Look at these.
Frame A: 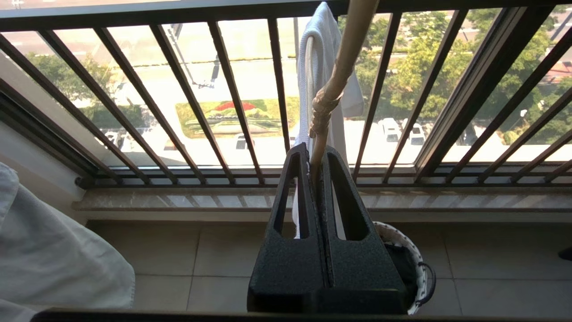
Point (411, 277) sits 948 mm from the camera.
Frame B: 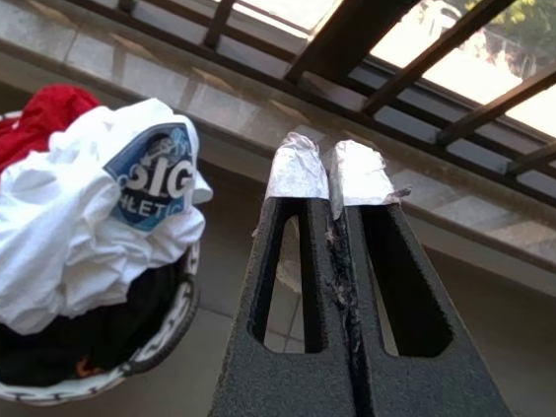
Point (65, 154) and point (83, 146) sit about 22 mm from each other.
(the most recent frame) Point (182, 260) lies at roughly 804 mm from the camera.
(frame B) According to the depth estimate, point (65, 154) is 722 mm from the camera.
